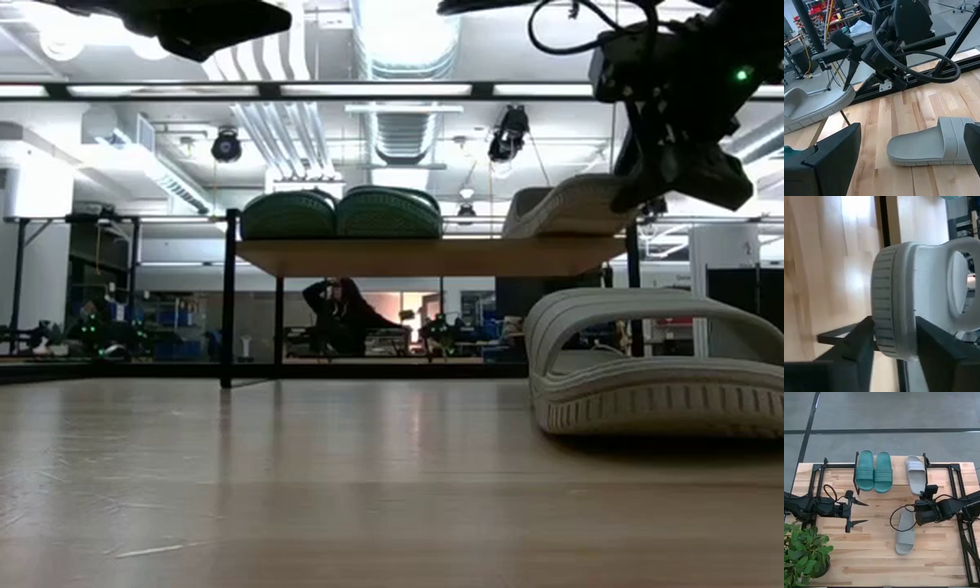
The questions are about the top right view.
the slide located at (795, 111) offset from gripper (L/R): 8.8 in left
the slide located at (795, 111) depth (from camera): 14.4 in
